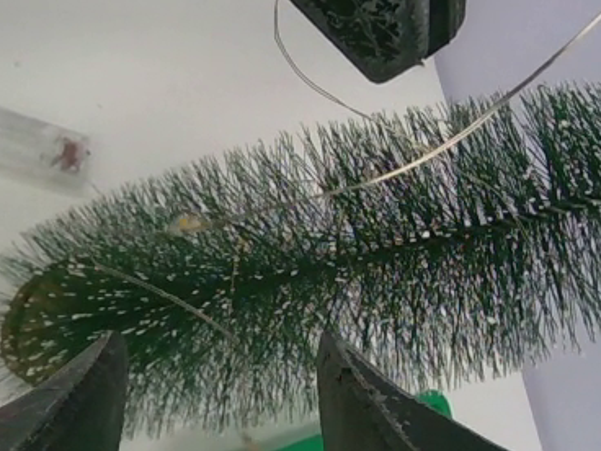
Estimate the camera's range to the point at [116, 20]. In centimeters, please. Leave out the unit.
47.0

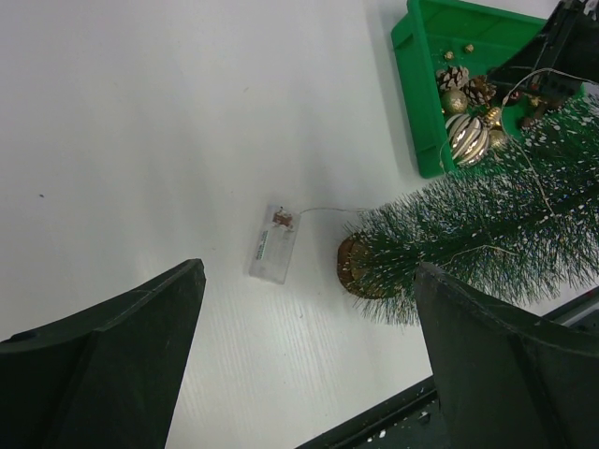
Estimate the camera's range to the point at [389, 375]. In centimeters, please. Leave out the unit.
43.6

